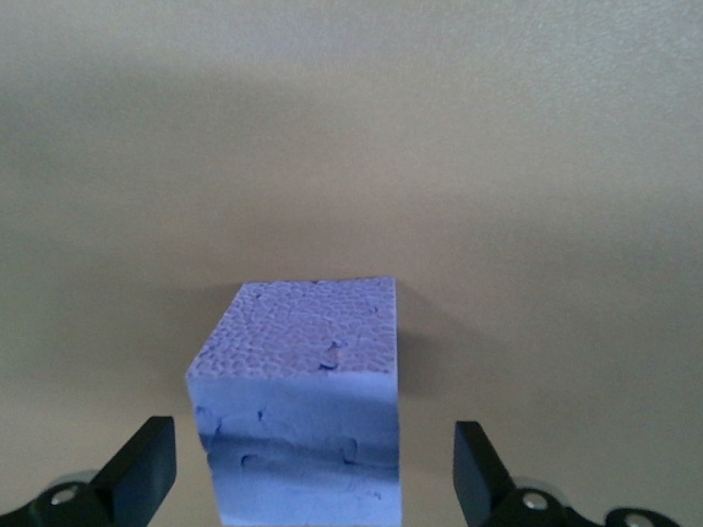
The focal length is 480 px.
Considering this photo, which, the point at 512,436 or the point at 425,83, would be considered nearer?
the point at 425,83

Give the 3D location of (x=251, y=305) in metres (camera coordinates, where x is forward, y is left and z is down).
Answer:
(0.163, 0.034, 0.015)

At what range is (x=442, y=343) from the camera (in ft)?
0.610

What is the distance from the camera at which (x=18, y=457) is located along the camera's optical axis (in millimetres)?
228

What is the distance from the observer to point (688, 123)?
0.491ft

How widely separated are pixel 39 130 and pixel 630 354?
0.766 ft

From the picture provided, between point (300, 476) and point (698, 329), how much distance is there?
6.06 inches

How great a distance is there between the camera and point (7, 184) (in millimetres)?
174

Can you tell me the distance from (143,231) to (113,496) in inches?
3.81

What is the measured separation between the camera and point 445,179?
16.2 cm

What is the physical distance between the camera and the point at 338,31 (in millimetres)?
147

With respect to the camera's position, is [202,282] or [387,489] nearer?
[387,489]

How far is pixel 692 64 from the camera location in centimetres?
14.3

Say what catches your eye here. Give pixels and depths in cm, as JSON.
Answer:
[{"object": "bluish-purple cube", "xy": [298, 418], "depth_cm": 12.9}]

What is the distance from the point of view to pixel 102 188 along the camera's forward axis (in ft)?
0.564

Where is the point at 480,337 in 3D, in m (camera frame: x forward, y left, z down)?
(0.184, -0.050, 0.029)

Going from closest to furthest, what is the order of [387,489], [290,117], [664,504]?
[387,489]
[290,117]
[664,504]

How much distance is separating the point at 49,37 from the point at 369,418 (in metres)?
0.158
